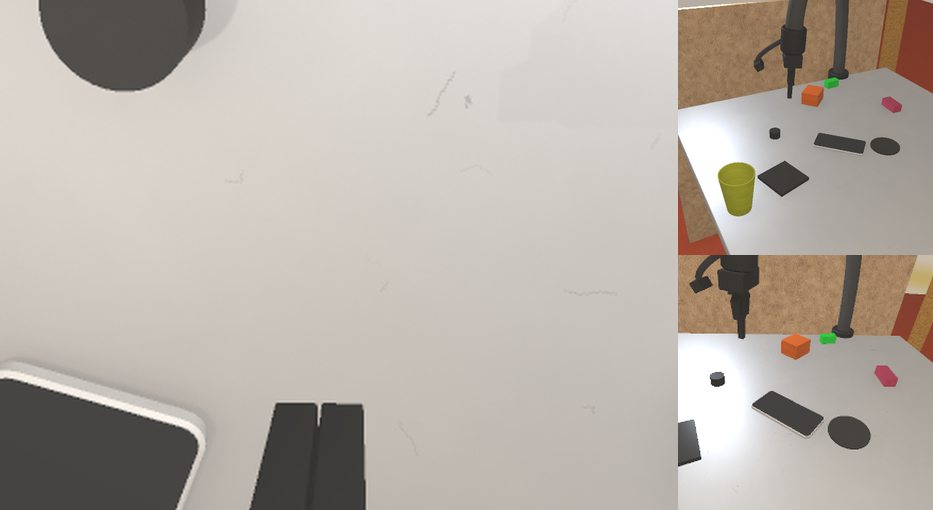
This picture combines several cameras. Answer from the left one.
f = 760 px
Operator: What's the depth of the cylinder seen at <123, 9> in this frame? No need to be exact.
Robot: Approx. 7 inches
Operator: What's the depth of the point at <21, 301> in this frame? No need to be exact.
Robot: Approx. 10 inches
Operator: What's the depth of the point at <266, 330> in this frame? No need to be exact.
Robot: Approx. 10 inches
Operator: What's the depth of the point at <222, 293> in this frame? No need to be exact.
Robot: Approx. 10 inches
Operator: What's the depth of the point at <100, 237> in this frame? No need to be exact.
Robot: Approx. 9 inches
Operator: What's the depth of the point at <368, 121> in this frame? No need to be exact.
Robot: Approx. 8 inches
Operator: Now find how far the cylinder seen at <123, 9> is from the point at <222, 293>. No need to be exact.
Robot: Approx. 4 inches
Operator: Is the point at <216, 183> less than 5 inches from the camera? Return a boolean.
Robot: False
